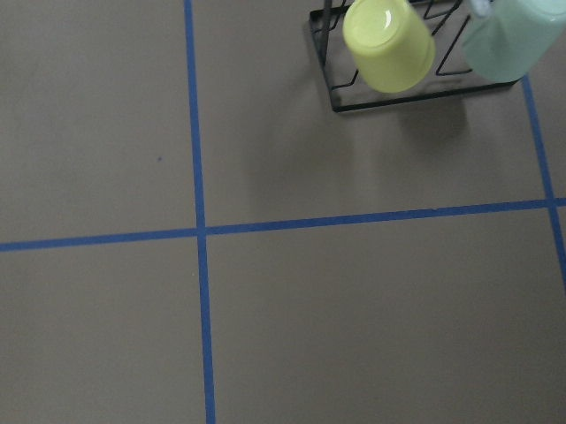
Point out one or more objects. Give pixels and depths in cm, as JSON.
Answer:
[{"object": "pale mint green cup", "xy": [517, 40], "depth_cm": 35.6}]

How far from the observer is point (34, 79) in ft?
1.588

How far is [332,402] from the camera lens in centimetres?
43.3

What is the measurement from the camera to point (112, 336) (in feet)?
1.459

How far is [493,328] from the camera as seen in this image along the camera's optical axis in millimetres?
441

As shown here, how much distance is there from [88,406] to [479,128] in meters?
0.529

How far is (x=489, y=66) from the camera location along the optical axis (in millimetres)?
394

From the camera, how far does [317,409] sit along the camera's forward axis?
43.3cm

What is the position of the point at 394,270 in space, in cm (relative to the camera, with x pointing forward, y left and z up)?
(45.0, -12.3, -6.3)

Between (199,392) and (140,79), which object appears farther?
(140,79)

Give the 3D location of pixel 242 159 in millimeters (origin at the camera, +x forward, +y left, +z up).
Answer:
(468, 46, 62)

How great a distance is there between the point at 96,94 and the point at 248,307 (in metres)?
0.304

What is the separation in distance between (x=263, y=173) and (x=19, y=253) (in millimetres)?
288

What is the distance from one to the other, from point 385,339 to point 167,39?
1.398 feet

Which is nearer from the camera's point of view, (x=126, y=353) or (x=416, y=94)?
(x=126, y=353)

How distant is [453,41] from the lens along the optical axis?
1.564 ft

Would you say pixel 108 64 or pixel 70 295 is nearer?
pixel 70 295

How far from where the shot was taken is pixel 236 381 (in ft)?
1.434
